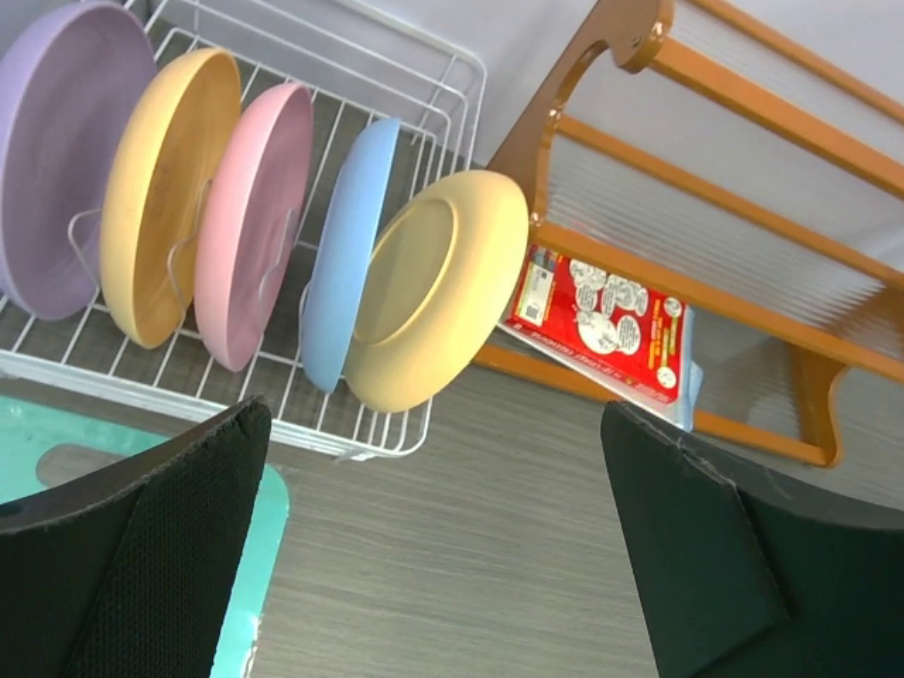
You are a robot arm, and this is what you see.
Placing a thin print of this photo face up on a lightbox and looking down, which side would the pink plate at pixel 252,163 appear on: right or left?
left
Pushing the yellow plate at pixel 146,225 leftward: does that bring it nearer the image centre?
no
